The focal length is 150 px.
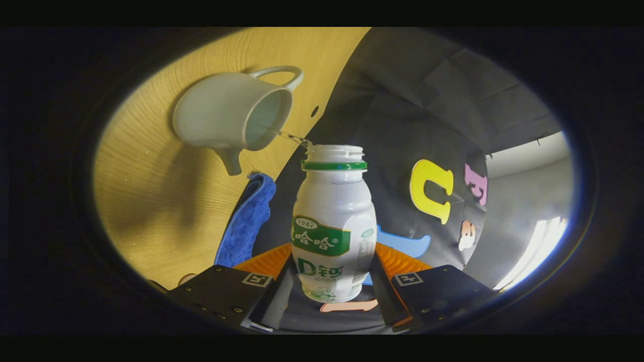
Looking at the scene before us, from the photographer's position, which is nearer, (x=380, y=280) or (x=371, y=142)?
(x=380, y=280)

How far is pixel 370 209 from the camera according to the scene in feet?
0.316

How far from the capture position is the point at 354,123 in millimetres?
579

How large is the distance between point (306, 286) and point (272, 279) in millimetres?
58

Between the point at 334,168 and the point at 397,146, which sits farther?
the point at 397,146

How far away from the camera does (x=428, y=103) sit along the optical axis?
1.487 feet

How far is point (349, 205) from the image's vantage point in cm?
8.6

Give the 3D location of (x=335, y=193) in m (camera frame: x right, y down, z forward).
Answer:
(0.008, 0.000, 0.086)

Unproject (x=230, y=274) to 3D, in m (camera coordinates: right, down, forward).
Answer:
(-0.057, 0.057, 0.065)

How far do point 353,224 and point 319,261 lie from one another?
0.124 ft

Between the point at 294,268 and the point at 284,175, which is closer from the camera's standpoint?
the point at 294,268

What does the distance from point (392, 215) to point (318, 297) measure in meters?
0.507

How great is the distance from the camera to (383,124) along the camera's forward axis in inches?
22.15

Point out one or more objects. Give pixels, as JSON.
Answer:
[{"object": "white teapot", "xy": [229, 123]}, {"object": "worktop", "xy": [151, 201]}, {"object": "blue cloth", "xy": [246, 221]}]

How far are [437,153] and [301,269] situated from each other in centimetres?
80.5

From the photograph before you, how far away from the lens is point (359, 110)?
551 mm

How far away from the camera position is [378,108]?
1.746ft

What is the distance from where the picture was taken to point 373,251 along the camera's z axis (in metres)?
0.106
